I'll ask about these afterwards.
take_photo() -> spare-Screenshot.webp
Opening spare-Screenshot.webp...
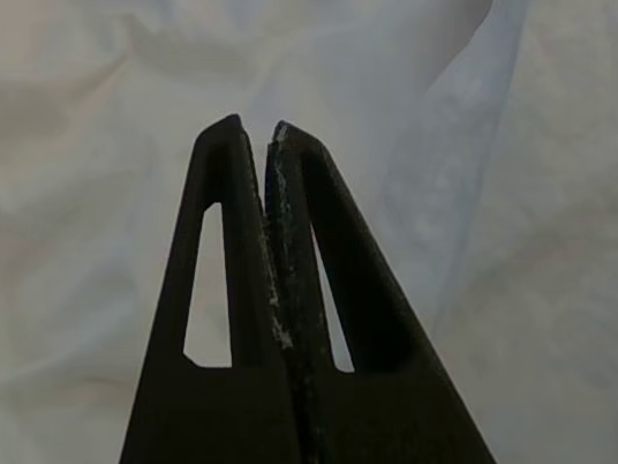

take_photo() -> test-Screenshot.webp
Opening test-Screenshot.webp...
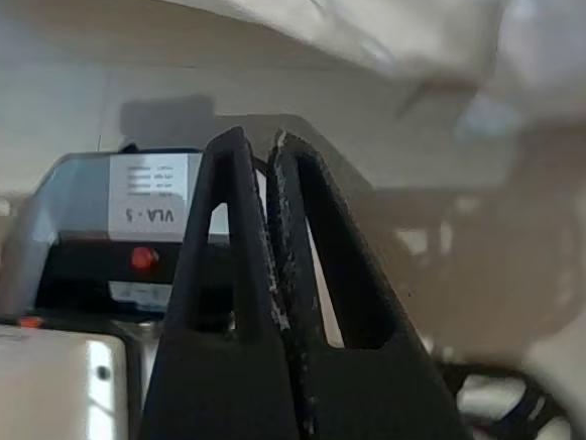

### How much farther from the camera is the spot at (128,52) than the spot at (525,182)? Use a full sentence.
The front-to-back separation from the spot at (525,182) back to the spot at (128,52) is 134 mm.

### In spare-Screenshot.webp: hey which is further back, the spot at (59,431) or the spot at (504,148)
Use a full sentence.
For the spot at (59,431) versus the spot at (504,148), the deeper object is the spot at (59,431).

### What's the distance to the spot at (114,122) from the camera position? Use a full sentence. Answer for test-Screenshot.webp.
The spot at (114,122) has a depth from the camera of 1028 mm.

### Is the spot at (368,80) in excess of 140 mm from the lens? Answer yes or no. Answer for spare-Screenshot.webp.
Yes.

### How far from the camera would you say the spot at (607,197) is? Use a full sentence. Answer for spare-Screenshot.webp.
The camera is separated from the spot at (607,197) by 210 mm.

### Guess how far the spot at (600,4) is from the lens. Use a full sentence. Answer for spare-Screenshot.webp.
The z-distance from the camera to the spot at (600,4) is 208 mm.

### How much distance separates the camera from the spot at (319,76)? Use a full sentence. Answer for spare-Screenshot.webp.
The scene depth at the spot at (319,76) is 288 mm.

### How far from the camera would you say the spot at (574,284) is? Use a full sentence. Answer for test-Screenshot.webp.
The camera is separated from the spot at (574,284) by 891 mm.

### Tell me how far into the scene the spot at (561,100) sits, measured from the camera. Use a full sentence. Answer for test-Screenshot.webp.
The range from the camera to the spot at (561,100) is 451 mm.

